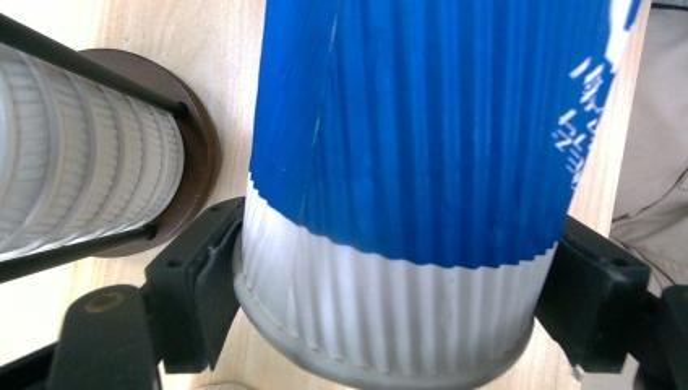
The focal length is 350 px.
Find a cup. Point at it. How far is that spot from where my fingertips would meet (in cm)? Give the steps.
Where the fingertips would meet: pixel (374, 218), depth ≈ 11.4 cm
Cup: pixel (421, 163), depth ≈ 4.8 cm
Ahead = object depth - fingertip depth = 4.8 - 11.4 = -6.6 cm
Right of the fingertips ≈ 0.1 cm
Down from the fingertips ≈ -1.2 cm
Total distance = √(ahead² + right² + down²) = √((-6.6)² + 0.1² + (-1.2)²) = 6.7 cm
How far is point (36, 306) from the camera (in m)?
0.194
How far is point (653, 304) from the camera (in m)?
0.056
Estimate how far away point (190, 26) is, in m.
0.190
